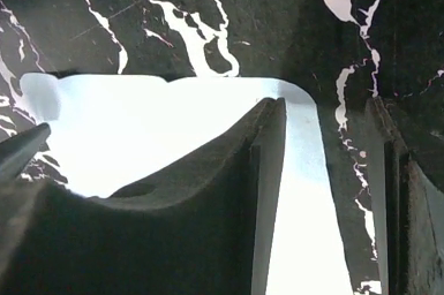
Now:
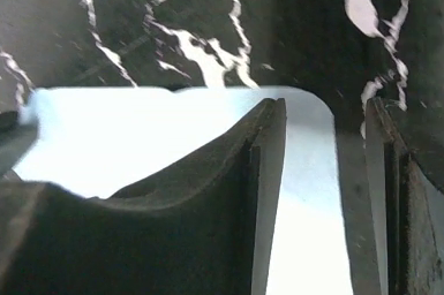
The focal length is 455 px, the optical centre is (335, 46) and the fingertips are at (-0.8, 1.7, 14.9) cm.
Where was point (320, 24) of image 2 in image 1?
[296, 6]
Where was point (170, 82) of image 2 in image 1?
[155, 50]
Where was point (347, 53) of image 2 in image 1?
[322, 37]
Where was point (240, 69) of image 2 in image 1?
[220, 43]
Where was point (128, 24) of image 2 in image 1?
out of view
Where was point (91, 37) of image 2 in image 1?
[83, 1]
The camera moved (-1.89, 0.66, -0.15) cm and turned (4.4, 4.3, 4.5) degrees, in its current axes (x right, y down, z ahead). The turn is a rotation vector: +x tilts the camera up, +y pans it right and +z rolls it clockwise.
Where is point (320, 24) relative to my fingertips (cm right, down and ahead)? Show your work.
Same point in image 1: (296, 6)
Lens distortion: small
Corrected for the turn = (296, 6) rotated by (-4.4, -4.3, -4.5) degrees = (260, 45)
Parallax in x = 260 - 320 = -60 px
Pixels from centre = 260 - 335 = -75 px
Depth = (focal length * move right - pixels from centre * move ahead) / parallax = (455 * (-1.89) - (-75) * (-0.15)) / (-60) = (-859.95 - 11.25) / (-60) = -871.2 / (-60) = 14.5 cm
Right of the camera = (x - centre x) * depth / focal length = (320 - 335) * 14.5 / 455 = -0.5 cm
Down from the camera = (y - centre y) * depth / focal length = (24 - 46) * 14.5 / 455 = -0.7 cm
Offset = (right, down, depth) - fingertips = (-0.5, -0.7, 14.5) - (-0.8, 1.7, 14.9) = (0.3, -2.4, -0.4) cm
Would closing now pinch that exact spot? no
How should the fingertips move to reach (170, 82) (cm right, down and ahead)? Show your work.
Same point in image 1: (155, 50)
Lens distortion: small
Corrected for the turn = (155, 50) rotated by (-4.4, -4.3, -4.5) degrees = (116, 102)
Parallax in x = 116 - 170 = -54 px
Pixels from centre = 116 - 335 = -219 px
Depth = (focal length * move right - pixels from centre * move ahead) / parallax = (455 * (-1.89) - (-219) * (-0.15)) / (-54) = (-859.95 - 32.85) / (-54) = -892.8 / (-54) = 16.5 cm
Right of the camera = (x - centre x) * depth / focal length = (170 - 335) * 16.5 / 455 = -6.0 cm
Down from the camera = (y - centre y) * depth / focal length = (82 - 46) * 16.5 / 455 = 1.3 cm
Offset = (right, down, depth) - fingertips = (-6.0, 1.3, 16.5) - (-0.8, 1.7, 14.9) = (-5.2, -0.4, 1.6) cm
Would closing now pinch that exact spot? no
